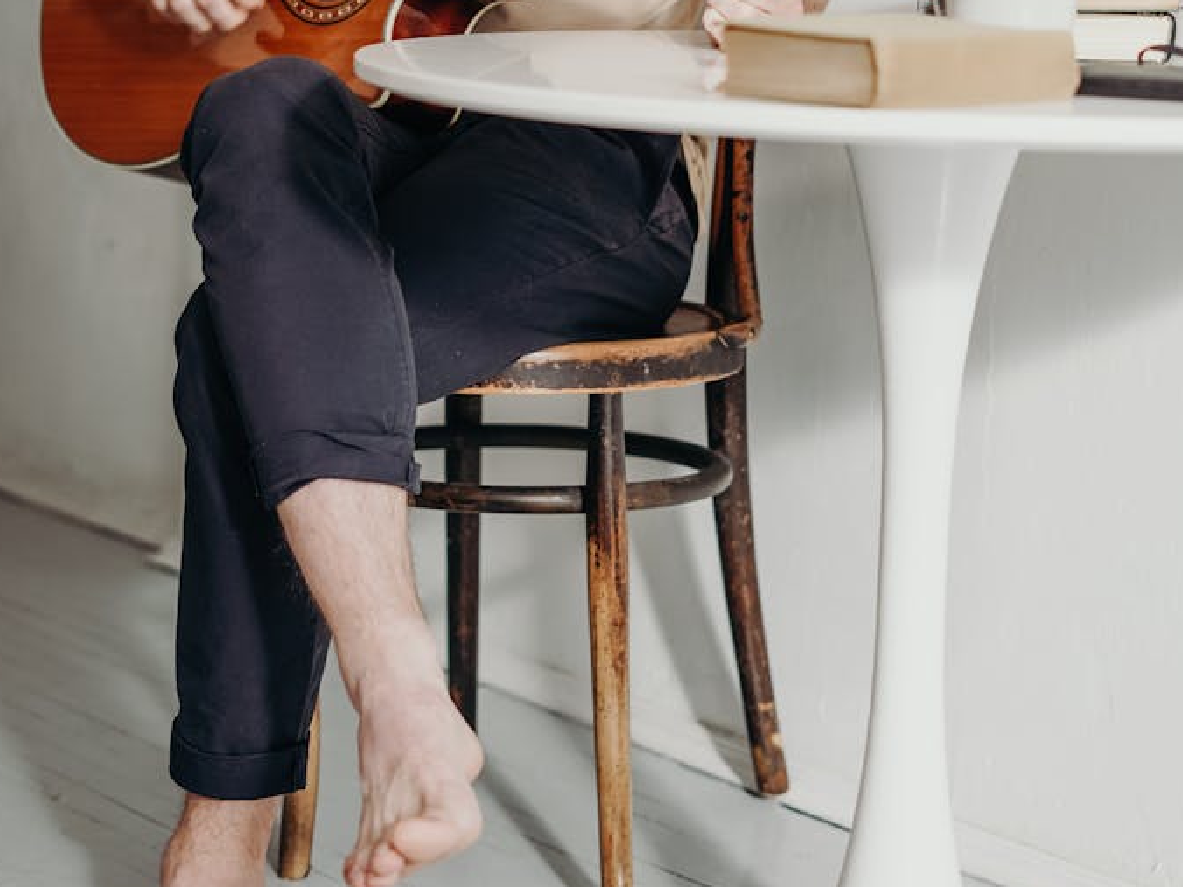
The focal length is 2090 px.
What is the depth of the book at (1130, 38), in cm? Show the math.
Opposite edges: (1074, 37), (1174, 37)
Real span ≈ 7.3 cm
Span in the image = 1174 − 1074 = 100 px
Distance = focal length × real span ÷ span in the image = 2090 × 7.3 ÷ 100 = 152.6 cm
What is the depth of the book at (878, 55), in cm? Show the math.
Opposite edges: (724, 62), (1079, 62)
Real span ≈ 19.9 cm
Span in the image = 1079 − 724 = 355 px
Distance = focal length × real span ÷ span in the image = 2090 × 19.9 ÷ 355 = 117.2 cm
